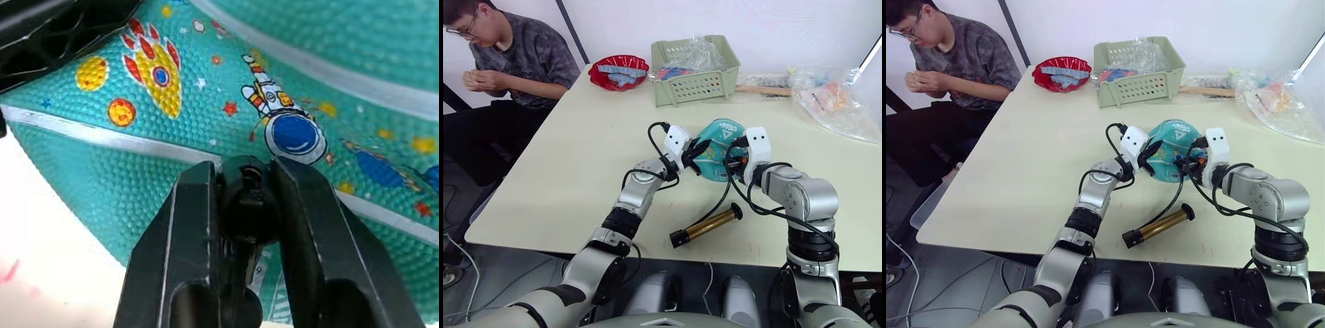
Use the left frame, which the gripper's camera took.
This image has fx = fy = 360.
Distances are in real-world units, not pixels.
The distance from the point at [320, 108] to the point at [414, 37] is 0.027 m.
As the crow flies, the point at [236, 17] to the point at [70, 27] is 0.047 m.
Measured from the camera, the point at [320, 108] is 0.086 m away.
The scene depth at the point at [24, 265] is 0.227 m.
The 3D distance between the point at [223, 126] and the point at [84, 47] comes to 0.049 m.
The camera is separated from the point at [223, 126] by 0.118 m.
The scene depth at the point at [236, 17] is 0.084 m.
